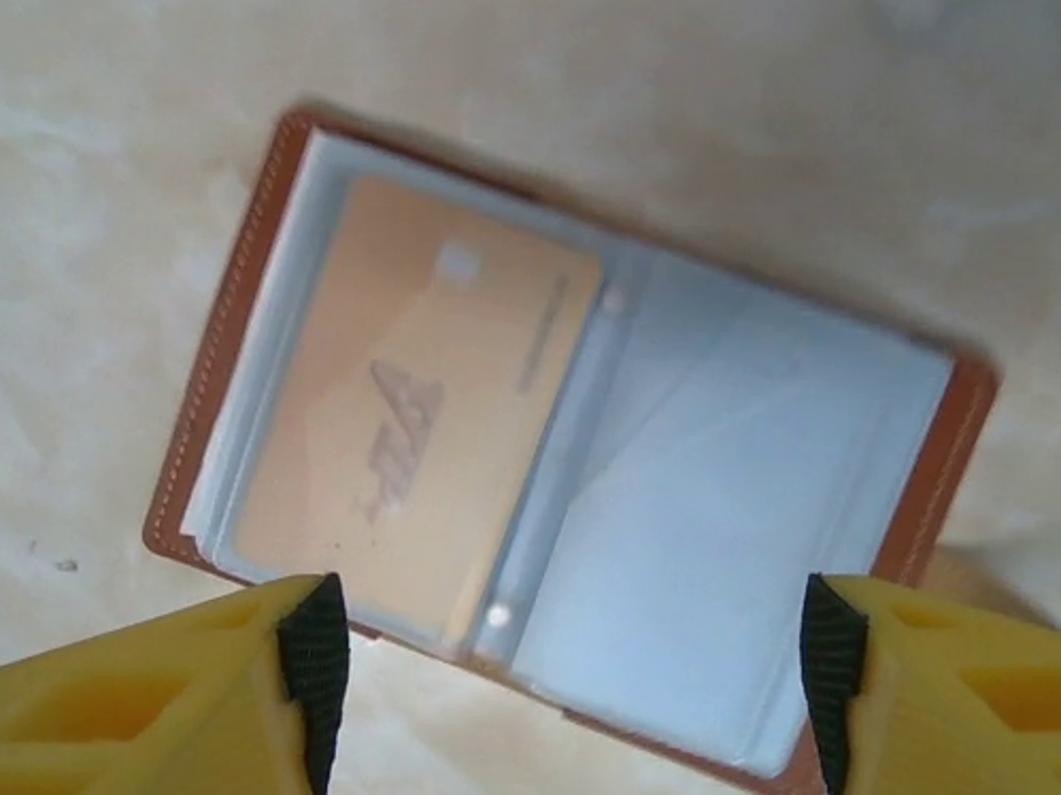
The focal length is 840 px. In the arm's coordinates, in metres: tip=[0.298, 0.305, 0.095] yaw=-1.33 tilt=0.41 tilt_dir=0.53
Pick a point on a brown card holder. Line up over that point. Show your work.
Brown card holder: at (592, 462)
Going straight down, the gripper lands at: (619, 453)
Offset right in the picture: about -0.006 m
Offset up in the picture: about -0.002 m
Picture right, in the arm's axes = (cos(yaw), sin(yaw)) = (cos(-1.33), sin(-1.33)) = (0.238, -0.971)
Picture up, in the arm's axes = (-sin(yaw), cos(yaw)) = (0.971, 0.238)
Move = offset right * picture right + offset up * picture up = -0.006 * (0.238, -0.971) + (-0.002) * (0.971, 0.238) = (-0.003, 0.005) m
Goal = tip + move = (0.298, 0.305) + (-0.003, 0.005) = (0.295, 0.310) m
Distance to move = sqrt((-0.003)^2 + 0.005^2) = 0.006 m
Lined up before the move (within 0.02 m)? 0.006 < 0.02, so yes
